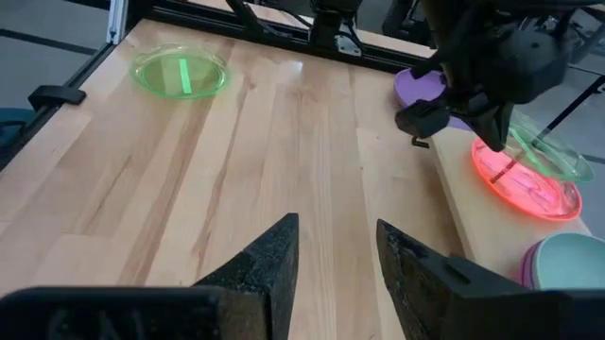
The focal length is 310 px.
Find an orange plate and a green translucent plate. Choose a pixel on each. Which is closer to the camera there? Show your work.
Orange plate: pixel (544, 196), depth ≈ 41.6 cm
Green translucent plate: pixel (180, 71), depth ≈ 50.9 cm
Compare the depths: 41.6 < 50.9
Closer to the camera: orange plate
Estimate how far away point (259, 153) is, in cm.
42.6
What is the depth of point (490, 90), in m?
0.292
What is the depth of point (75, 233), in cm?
30.0
